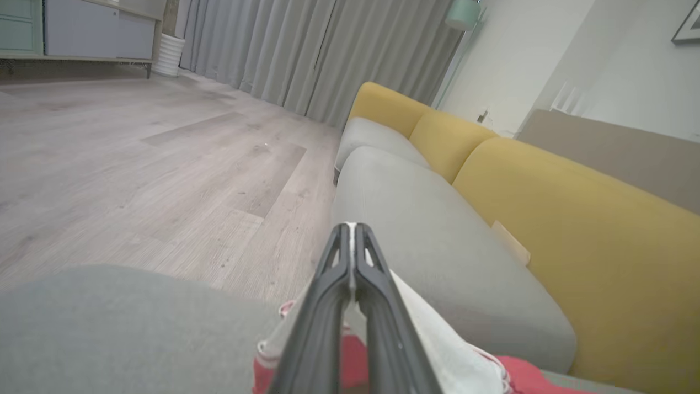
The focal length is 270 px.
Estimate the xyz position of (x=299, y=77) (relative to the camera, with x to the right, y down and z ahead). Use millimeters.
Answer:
(-621, -1475, 3379)

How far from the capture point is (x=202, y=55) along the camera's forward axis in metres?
3.270

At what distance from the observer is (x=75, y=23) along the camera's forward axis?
1.495 metres

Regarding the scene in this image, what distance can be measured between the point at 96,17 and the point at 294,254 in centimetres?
201.6

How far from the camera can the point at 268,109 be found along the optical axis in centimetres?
305.3

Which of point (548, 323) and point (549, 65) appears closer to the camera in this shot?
point (548, 323)

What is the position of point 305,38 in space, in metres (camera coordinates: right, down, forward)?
(-0.518, -1.862, 3.210)

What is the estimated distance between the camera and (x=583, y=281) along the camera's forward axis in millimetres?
675

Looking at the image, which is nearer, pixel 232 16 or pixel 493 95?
pixel 493 95

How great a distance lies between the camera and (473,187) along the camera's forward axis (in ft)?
4.399

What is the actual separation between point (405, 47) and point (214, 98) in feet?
7.324

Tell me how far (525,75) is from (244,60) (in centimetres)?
301.4

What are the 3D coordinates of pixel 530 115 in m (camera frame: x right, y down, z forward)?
(1.091, -0.497, 1.626)

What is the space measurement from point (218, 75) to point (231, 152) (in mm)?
2328

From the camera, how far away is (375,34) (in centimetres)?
321.8

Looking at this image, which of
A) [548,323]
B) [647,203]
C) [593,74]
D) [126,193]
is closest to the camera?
[548,323]

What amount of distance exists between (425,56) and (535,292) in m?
3.324

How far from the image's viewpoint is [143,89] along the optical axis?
2051 millimetres

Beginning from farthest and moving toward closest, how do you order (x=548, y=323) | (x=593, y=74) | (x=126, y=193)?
1. (x=593, y=74)
2. (x=126, y=193)
3. (x=548, y=323)

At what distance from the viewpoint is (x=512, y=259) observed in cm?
78.1

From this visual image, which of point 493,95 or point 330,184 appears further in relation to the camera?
point 493,95

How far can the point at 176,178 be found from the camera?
115.3cm

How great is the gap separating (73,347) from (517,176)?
1278mm
